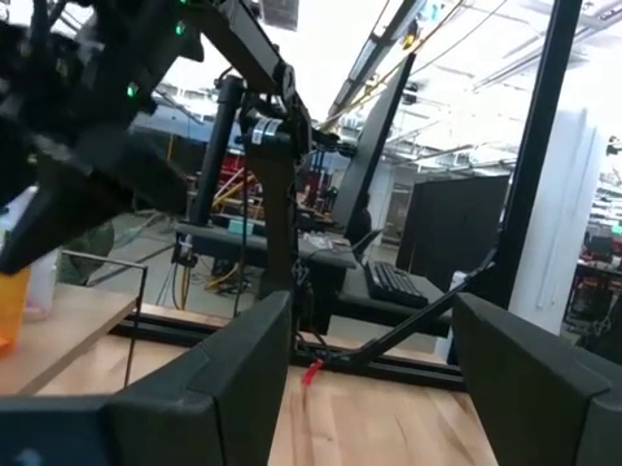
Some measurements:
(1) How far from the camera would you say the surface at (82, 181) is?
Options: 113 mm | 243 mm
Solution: 243 mm
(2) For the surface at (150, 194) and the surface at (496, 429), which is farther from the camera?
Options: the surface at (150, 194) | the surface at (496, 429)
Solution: the surface at (150, 194)
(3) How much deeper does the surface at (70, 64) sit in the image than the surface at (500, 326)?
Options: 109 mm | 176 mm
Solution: 176 mm
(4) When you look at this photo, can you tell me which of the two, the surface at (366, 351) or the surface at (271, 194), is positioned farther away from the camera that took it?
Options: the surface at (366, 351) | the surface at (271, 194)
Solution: the surface at (366, 351)
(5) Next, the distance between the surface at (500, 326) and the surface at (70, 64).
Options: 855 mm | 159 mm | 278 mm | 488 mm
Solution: 278 mm
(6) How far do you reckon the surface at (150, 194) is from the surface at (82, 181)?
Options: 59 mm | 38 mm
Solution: 38 mm
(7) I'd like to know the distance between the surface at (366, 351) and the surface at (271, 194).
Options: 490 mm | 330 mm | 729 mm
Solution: 330 mm
